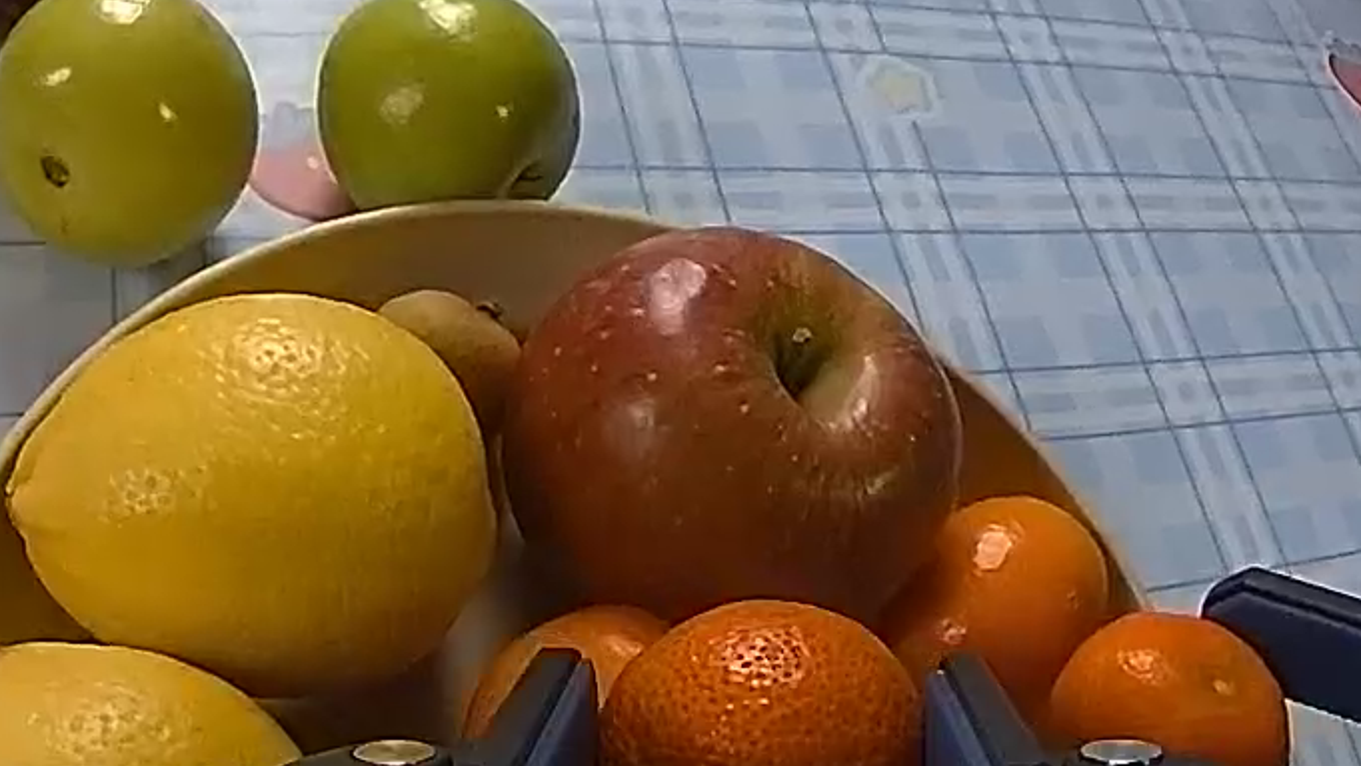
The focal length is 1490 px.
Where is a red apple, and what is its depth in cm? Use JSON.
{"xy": [732, 427], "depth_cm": 19.5}
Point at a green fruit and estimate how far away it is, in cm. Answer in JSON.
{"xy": [120, 111], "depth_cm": 20.9}
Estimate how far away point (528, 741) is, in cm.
11.6
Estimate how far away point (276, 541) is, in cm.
17.1
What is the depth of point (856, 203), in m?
0.31
